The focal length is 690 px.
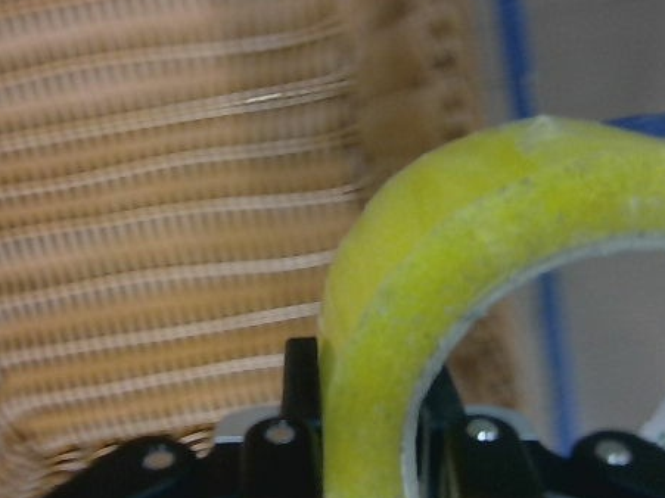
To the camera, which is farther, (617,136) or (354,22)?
(354,22)

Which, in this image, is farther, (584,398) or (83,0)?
(584,398)

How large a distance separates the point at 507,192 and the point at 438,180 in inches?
0.90

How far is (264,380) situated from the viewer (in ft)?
0.948

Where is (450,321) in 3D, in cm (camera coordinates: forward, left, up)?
(11.9, -2.0, -1.2)

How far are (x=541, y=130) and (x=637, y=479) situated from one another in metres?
0.068

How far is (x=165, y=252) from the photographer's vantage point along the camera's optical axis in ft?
0.905

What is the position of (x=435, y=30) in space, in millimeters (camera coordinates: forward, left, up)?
(232, -35, 75)

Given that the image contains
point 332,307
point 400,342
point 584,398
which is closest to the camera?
point 400,342

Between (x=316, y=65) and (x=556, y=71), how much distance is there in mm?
92

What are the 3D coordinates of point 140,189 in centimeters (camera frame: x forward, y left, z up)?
(26.9, 7.5, 2.4)

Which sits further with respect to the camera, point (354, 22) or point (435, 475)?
point (354, 22)

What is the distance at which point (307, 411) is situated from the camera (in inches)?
4.89

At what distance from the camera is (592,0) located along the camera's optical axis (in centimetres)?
25.5

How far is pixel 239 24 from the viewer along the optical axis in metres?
0.251

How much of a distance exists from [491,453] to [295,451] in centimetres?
3.0

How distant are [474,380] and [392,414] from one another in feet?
0.463

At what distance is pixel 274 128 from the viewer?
10.28 inches

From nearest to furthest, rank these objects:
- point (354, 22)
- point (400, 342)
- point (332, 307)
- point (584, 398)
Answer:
1. point (400, 342)
2. point (332, 307)
3. point (354, 22)
4. point (584, 398)

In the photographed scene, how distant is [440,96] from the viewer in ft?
0.780

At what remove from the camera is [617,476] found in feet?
0.348

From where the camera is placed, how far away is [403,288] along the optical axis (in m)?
0.117

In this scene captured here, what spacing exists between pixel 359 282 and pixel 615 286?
0.608 ft
